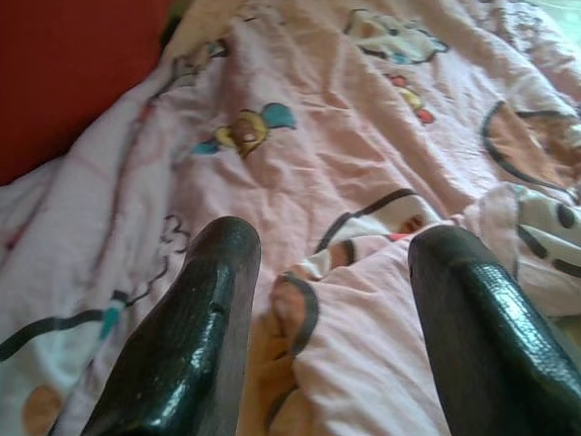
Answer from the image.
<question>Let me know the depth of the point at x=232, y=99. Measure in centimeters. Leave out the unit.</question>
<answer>52.7</answer>
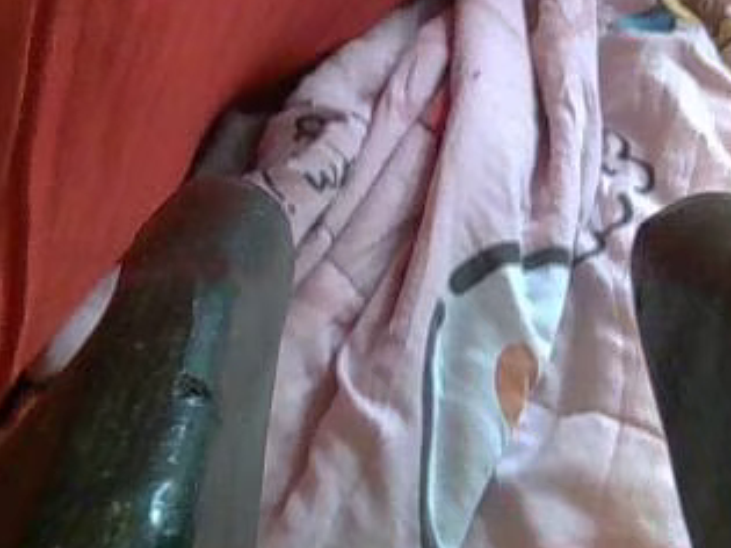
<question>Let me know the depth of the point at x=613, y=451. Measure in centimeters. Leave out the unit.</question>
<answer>37.7</answer>
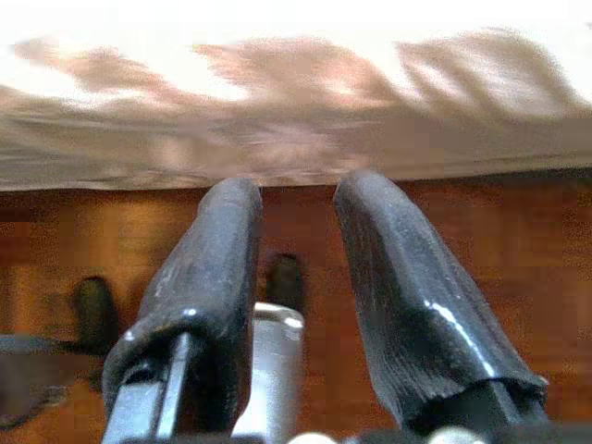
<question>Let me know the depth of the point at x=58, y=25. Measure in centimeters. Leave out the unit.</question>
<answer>23.7</answer>
